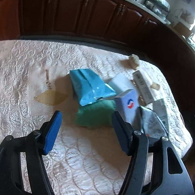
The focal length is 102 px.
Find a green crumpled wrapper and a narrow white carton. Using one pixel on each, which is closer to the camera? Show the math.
Green crumpled wrapper: pixel (94, 114), depth ≈ 19.0 cm
Narrow white carton: pixel (143, 86), depth ≈ 25.6 cm
Depths: 19.0 < 25.6
Closer: green crumpled wrapper
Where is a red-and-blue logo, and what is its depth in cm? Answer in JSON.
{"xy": [129, 106], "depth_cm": 16.7}
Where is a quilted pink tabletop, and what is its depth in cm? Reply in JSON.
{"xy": [6, 83], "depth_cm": 20.3}
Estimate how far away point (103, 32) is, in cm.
117.4
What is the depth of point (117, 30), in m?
1.153
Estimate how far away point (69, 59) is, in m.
0.296
